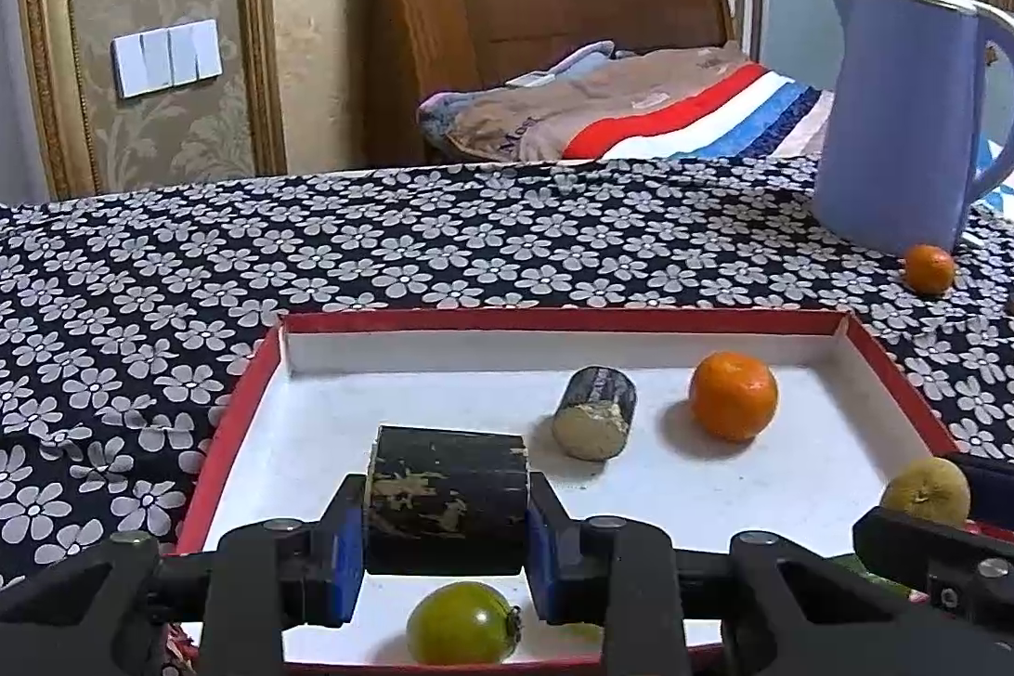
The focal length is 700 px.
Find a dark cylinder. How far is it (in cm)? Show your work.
Location: (448, 511)
Edge pixels: (445, 576), (448, 430)
Size in the image = √((448 - 445)² + (576 - 430)²) = 146 px
True size ≈ 3.0 cm
Depth = focal length × true size / size in the image = 700 × 3.0 / 146 = 14.4 cm
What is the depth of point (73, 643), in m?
0.064
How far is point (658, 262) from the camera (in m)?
0.487
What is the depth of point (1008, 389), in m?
0.335
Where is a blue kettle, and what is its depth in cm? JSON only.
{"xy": [906, 125], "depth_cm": 47.4}
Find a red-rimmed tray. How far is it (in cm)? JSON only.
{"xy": [817, 435], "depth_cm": 31.3}
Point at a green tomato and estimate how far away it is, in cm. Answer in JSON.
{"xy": [462, 624], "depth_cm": 20.1}
